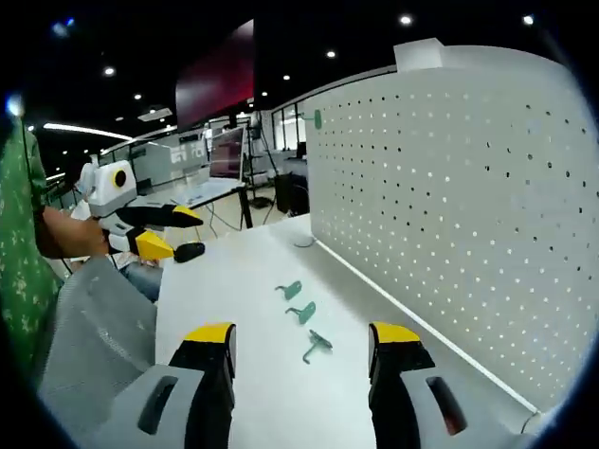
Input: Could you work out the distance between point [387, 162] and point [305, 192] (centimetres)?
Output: 246.2
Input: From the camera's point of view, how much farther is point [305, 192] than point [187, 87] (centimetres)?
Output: 201.9
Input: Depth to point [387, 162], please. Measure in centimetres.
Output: 26.5
